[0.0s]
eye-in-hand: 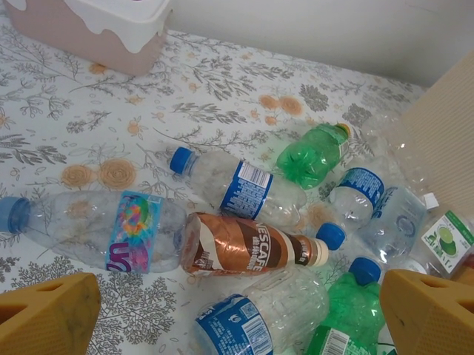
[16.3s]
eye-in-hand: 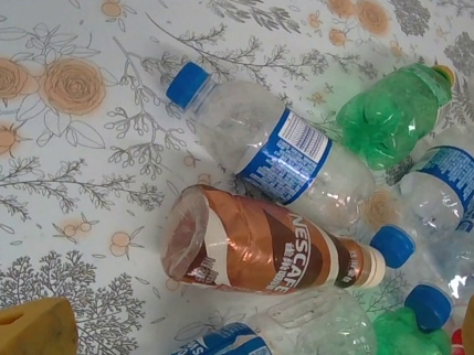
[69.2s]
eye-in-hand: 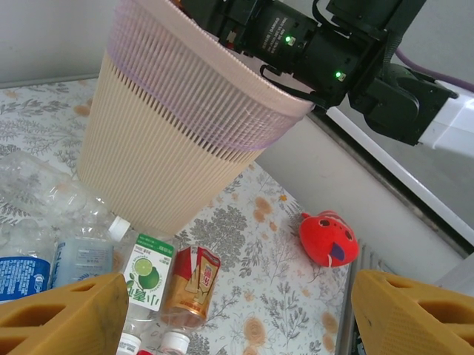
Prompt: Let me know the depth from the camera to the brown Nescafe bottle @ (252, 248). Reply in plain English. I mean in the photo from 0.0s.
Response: 27.5 centimetres or so.

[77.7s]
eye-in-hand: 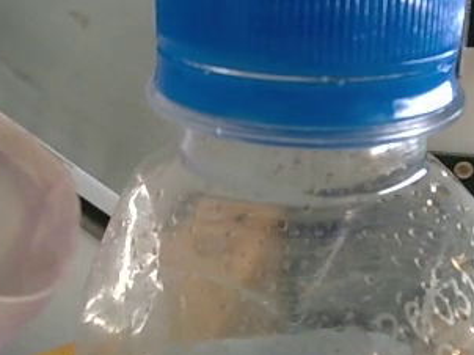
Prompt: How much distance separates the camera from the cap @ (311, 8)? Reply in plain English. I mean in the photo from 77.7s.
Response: It's roughly 5.8 centimetres from the lens.

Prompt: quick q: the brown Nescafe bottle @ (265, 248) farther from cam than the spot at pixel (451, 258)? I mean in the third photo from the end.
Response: No.

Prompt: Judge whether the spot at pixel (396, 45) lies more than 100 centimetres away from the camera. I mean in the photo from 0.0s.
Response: No.

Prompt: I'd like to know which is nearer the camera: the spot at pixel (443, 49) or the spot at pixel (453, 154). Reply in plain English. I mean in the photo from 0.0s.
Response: The spot at pixel (453, 154) is nearer.

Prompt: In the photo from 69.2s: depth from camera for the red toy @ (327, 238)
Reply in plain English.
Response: Somewhere near 57.8 centimetres.

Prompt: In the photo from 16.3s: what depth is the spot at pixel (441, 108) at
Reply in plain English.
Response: I'd say 34.7 centimetres.

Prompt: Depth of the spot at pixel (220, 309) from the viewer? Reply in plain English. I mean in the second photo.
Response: 29.8 centimetres from the camera.

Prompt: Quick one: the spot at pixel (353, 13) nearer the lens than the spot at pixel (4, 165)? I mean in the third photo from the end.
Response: No.

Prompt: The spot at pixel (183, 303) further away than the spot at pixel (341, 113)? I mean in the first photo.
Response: No.

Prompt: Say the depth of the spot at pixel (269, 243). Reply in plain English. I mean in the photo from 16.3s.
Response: Somewhere near 25.4 centimetres.

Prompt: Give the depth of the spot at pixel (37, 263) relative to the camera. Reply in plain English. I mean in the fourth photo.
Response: I'd say 41.6 centimetres.

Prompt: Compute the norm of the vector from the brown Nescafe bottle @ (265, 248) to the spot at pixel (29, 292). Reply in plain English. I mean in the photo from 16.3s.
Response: ~13.6 centimetres

